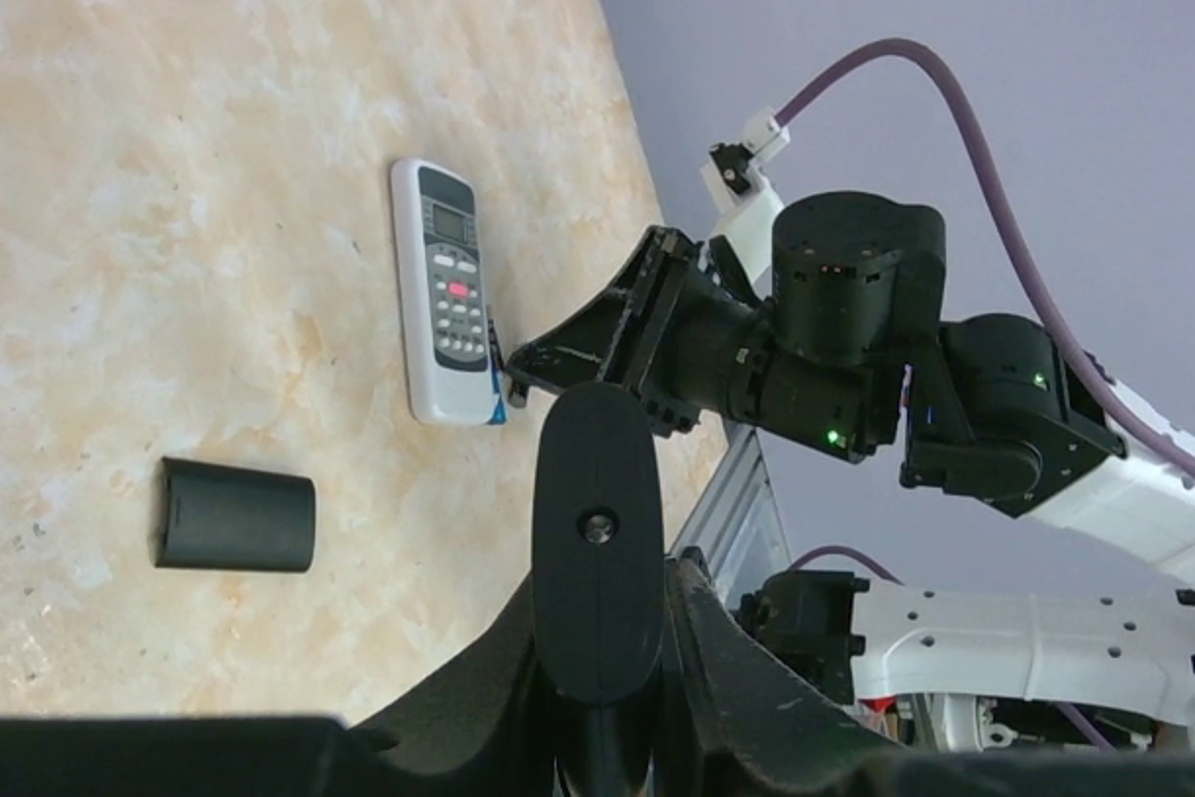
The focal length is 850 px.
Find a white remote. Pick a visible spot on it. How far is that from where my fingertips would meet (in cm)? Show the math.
Where the fingertips would meet: pixel (617, 580), depth ≈ 14.9 cm
White remote: pixel (449, 392), depth ≈ 42.4 cm
Ahead = object depth - fingertip depth = 42.4 - 14.9 = 27.5 cm
Right of the fingertips ≈ -8.4 cm
Down from the fingertips ≈ -5.8 cm
Straight-line distance = √(ahead² + right² + down²) = √(27.5² + (-8.4)² + (-5.8)²) = 29.3 cm
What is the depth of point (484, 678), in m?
0.096
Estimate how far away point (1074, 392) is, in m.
0.369
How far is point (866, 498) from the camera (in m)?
0.866
